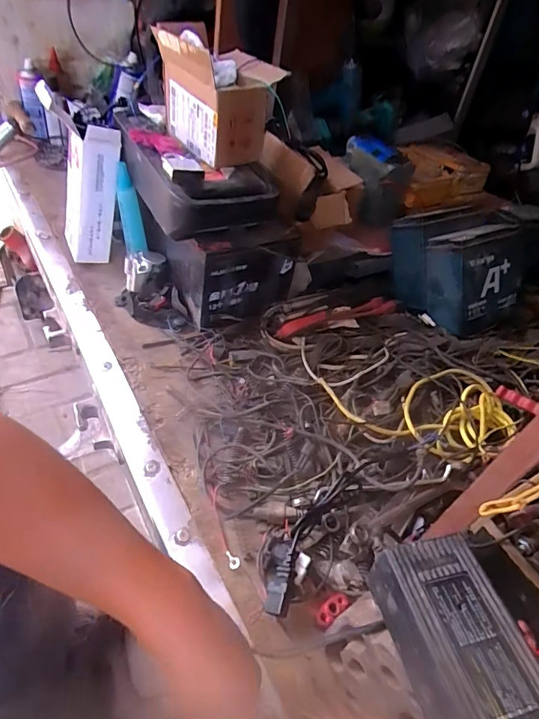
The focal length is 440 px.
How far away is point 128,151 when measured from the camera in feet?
2.331

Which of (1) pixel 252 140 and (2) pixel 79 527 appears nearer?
(2) pixel 79 527

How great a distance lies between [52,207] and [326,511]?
852 millimetres

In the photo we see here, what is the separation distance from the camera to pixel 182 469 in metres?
0.572

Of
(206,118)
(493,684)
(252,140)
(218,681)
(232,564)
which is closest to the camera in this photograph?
(493,684)

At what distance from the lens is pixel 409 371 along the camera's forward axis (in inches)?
27.15

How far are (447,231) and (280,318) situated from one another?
1.116ft

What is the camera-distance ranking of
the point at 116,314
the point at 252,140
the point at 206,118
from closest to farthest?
the point at 206,118 < the point at 252,140 < the point at 116,314

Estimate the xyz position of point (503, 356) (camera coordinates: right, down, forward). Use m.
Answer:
(0.391, -0.006, 0.730)

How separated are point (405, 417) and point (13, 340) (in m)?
0.973

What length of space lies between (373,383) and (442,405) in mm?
107

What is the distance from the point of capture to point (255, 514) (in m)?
0.532

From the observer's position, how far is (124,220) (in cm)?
78.2

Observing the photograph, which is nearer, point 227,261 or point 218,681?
point 218,681

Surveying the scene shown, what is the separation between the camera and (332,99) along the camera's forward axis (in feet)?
3.417

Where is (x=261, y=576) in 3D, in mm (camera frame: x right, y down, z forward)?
(-9, 243, 490)

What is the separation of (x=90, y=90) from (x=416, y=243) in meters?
0.974

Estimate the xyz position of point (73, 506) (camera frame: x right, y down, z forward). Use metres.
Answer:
(-0.124, 0.093, 0.277)

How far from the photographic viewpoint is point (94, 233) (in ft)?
2.705

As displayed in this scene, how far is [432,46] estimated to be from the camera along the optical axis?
99.3cm

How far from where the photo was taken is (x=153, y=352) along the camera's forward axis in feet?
2.334

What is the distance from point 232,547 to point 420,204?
28.89 inches

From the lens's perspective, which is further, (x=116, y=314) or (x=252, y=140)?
(x=116, y=314)
